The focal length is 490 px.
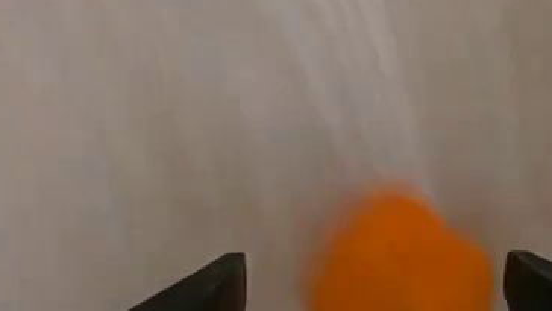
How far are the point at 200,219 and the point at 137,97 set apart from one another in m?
0.034

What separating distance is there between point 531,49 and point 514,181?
0.035m

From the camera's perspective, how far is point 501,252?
0.124 m

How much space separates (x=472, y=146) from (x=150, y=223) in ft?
0.278

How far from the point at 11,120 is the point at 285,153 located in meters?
0.066

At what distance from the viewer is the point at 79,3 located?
12.5 centimetres

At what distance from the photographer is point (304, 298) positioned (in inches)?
4.89

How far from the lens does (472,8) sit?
0.409ft

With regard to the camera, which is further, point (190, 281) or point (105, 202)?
point (105, 202)

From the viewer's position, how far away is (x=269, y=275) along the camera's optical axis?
0.408ft

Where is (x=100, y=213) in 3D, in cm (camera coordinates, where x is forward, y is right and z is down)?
(12.5, -4.3, 1.4)

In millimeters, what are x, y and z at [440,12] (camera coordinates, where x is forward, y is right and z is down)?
(125, 43, -37)

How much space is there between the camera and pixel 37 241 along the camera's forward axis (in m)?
0.125

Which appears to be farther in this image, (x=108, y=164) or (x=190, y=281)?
(x=108, y=164)

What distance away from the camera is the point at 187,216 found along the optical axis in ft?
0.409

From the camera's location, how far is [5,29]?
0.125m

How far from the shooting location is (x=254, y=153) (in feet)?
0.409

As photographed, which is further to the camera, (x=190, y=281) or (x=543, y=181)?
(x=543, y=181)

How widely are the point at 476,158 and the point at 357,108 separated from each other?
1.36 inches

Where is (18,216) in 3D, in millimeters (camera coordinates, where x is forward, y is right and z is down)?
(125, -62, 15)

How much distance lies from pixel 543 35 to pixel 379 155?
0.178 ft
